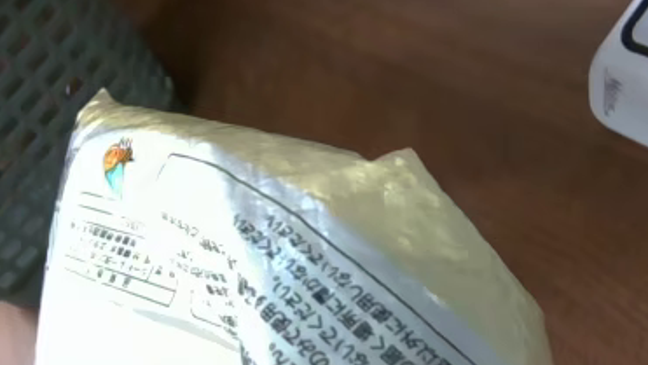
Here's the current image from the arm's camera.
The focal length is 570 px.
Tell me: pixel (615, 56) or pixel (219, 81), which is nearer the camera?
pixel (615, 56)
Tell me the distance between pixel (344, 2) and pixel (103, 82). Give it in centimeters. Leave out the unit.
30.0
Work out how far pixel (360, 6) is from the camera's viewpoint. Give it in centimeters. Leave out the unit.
67.5
